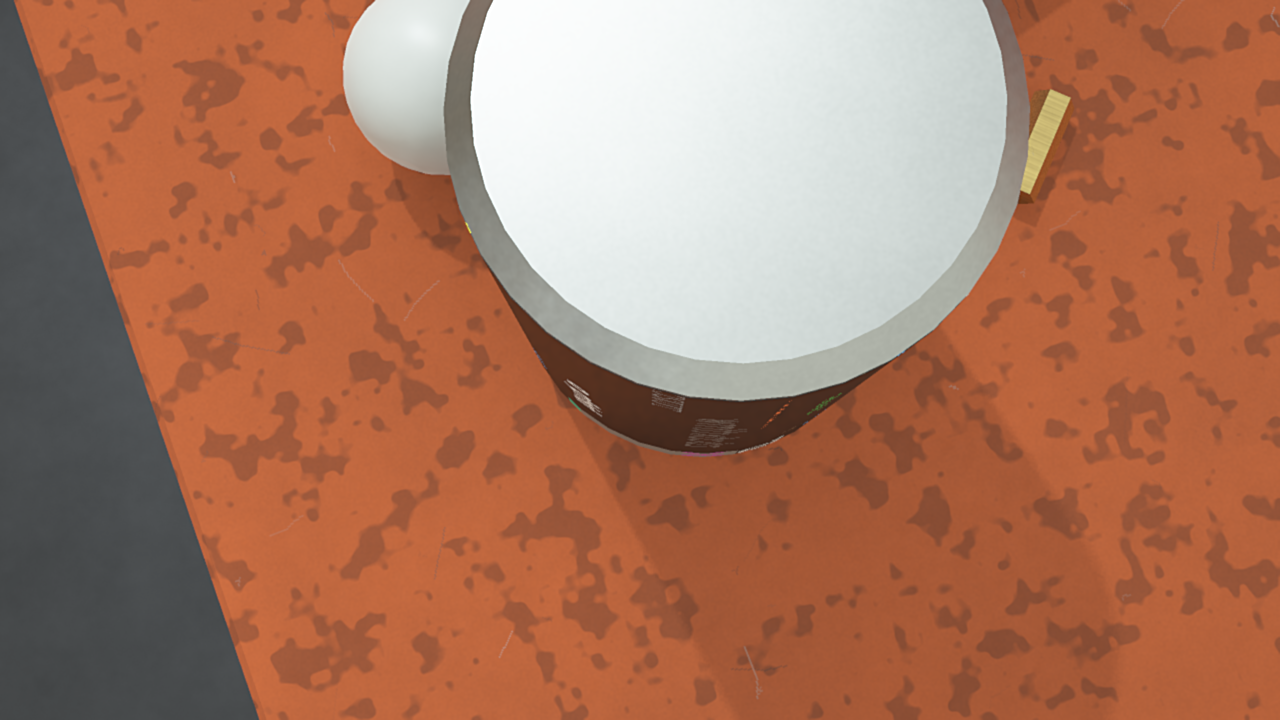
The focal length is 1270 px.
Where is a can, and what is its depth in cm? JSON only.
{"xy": [732, 194], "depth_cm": 15.5}
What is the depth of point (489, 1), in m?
0.159
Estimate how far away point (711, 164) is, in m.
0.156
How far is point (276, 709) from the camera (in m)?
0.253
